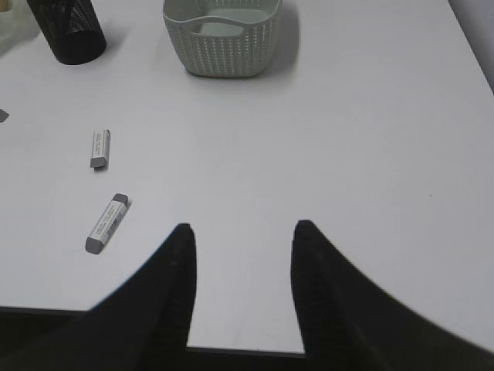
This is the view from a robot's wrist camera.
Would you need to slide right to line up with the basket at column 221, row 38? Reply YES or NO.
NO.
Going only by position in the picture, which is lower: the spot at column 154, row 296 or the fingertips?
In the picture, the spot at column 154, row 296 appears lower than the fingertips.
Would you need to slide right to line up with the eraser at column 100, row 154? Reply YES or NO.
NO.
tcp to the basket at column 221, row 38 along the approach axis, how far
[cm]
Roughly 39.2 cm.
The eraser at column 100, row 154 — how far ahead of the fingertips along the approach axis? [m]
That'd be 0.309 m.
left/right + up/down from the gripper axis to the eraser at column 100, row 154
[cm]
Move the gripper 15.9 cm to the left and 8.9 cm down.
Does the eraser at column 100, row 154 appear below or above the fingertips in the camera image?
The eraser at column 100, row 154 appears above the fingertips in the camera image.
